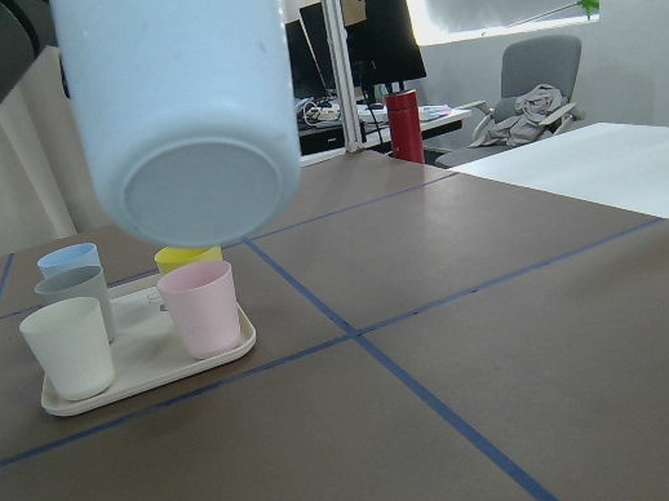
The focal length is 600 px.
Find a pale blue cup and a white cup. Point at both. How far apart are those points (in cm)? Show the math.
Pale blue cup: at (79, 256), depth: about 78.6 cm
White cup: at (65, 333), depth: about 54.7 cm
Difference across the image: about 11.1 cm
Depth difference = 78.6 - 54.7 = 23.9 cm
Straight-line distance = sqrt(difference across the image^2 + depth difference^2) = sqrt(11.1^2 + 23.9^2) = 26.4 cm
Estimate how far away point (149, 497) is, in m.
0.433
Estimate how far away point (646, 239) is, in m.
0.643
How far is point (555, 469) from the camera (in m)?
0.375
